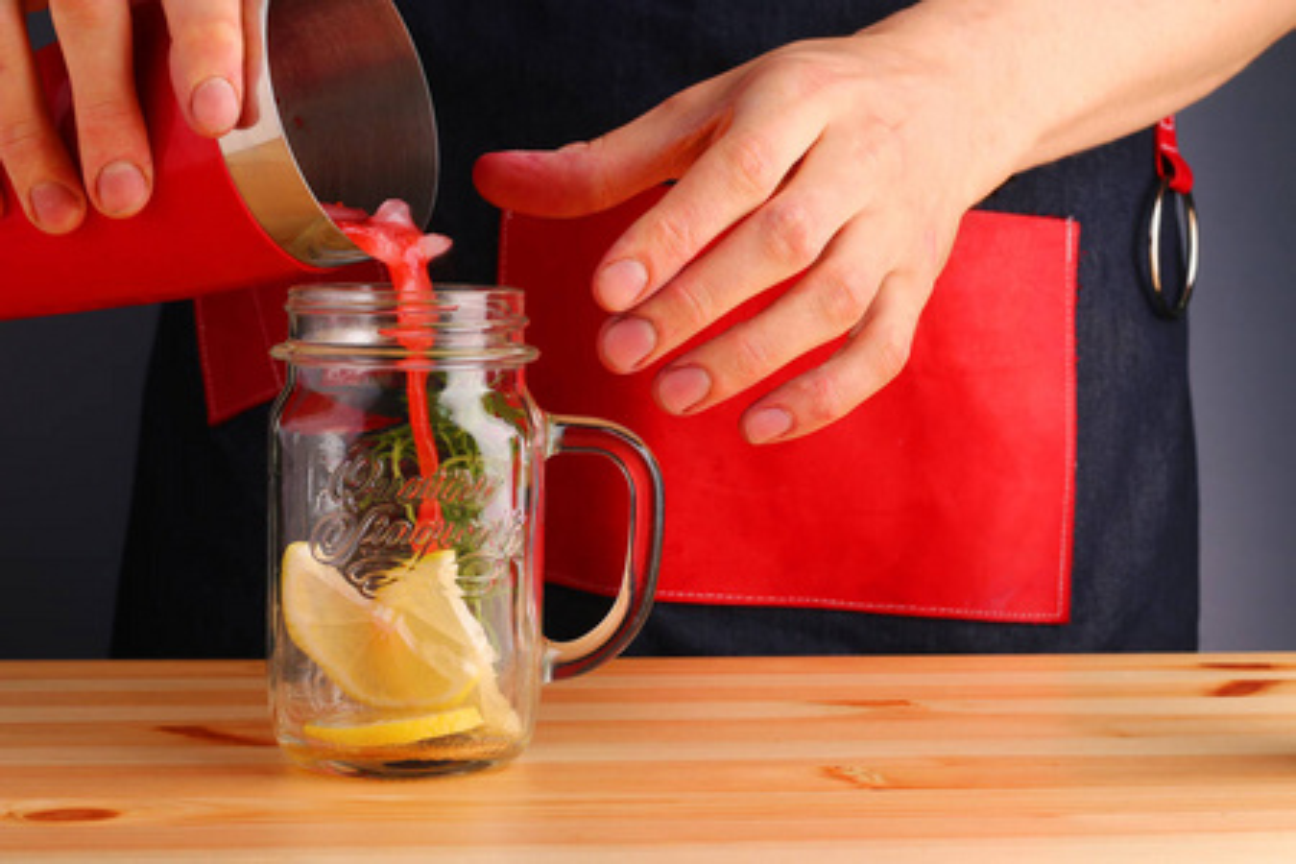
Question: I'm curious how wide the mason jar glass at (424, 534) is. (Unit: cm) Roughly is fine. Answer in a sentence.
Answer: For the mason jar glass at (424, 534), the width is 11cm.

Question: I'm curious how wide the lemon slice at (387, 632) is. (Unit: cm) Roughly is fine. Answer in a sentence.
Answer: For the lemon slice at (387, 632), the width is 6cm.

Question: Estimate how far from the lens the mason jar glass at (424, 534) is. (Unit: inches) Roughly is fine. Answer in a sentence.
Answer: The range from the camera to the mason jar glass at (424, 534) is 26in.

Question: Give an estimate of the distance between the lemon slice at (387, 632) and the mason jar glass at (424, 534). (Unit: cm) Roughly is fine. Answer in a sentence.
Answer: The Euclidean distance from the lemon slice at (387, 632) to the mason jar glass at (424, 534) measures 3cm.

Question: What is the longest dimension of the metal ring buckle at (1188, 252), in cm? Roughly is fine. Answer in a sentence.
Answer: In the real world, the longest dimension of the metal ring buckle at (1188, 252) is about 5cm.

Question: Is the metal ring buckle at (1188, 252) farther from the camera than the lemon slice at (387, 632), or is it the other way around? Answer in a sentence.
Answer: Between the metal ring buckle at (1188, 252) and the lemon slice at (387, 632), the greater distance from the camera belongs to the metal ring buckle.

